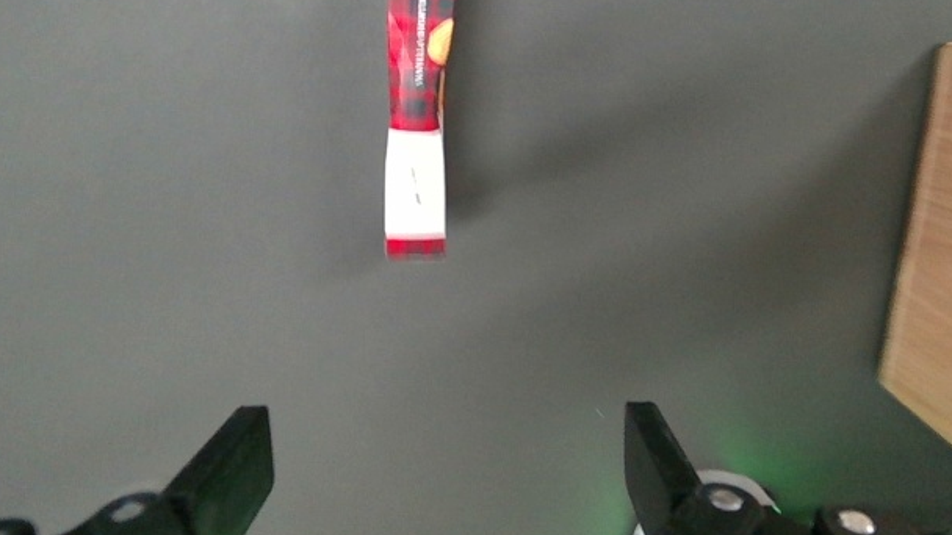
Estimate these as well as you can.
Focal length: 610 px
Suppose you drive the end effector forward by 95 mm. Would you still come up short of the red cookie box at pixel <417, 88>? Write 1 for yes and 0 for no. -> 1
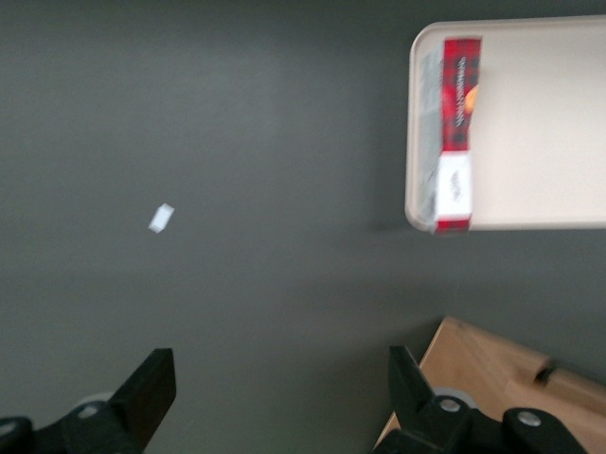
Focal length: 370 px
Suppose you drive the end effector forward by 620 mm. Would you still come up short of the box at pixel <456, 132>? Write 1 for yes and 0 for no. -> 0
